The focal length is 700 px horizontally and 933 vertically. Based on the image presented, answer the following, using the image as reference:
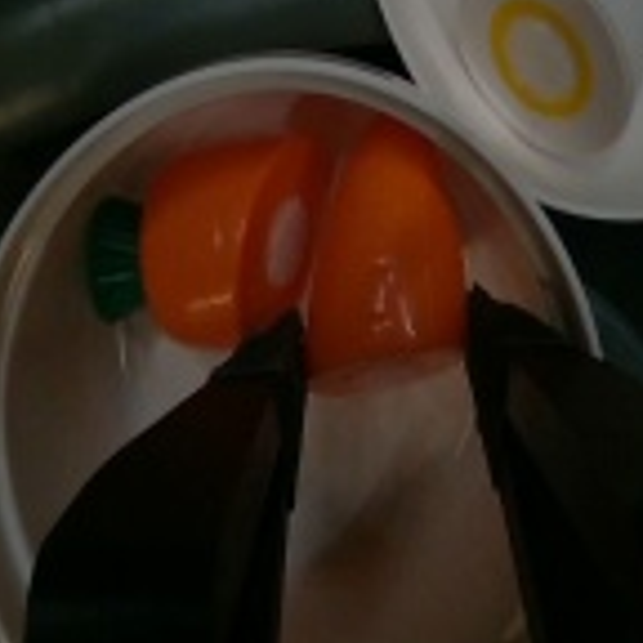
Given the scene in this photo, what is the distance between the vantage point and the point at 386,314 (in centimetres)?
12.8

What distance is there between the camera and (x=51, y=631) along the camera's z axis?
74 millimetres

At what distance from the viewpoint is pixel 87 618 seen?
73mm

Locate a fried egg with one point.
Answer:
(560,42)

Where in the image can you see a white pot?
[42, 435]

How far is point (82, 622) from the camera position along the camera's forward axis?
0.241ft
